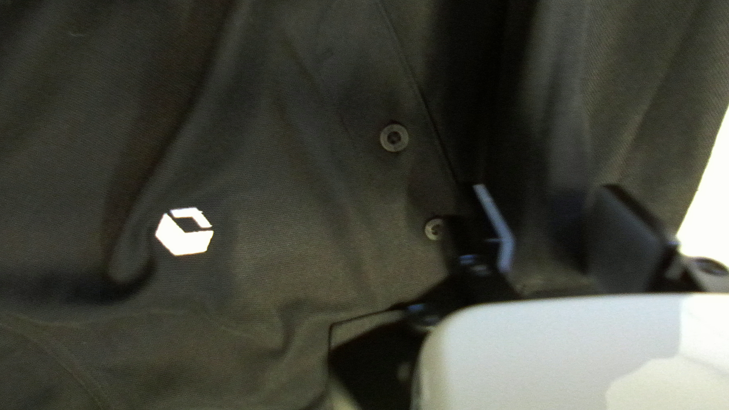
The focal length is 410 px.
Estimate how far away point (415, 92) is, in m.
0.164
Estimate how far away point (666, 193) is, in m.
0.165
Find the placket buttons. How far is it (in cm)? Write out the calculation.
Position in the image: (395, 138)
Endpoints: (379, 138), (408, 138)
Size in the image = 408 - 379 = 29 px
Physical size ≈ 1.2 cm
Distance from the camera = focal length * physical size / size in the image = 410 * 1.2 / 29 = 17.0 cm
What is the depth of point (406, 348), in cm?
9.5
